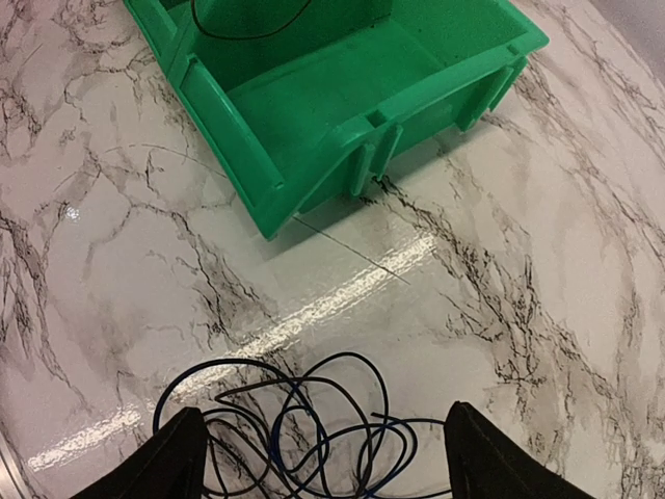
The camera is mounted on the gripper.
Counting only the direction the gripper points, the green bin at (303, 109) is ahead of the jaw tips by 0.168 metres.
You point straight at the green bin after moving 0.013 metres to the left and 0.071 metres up.
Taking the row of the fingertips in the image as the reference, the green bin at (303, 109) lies above it.
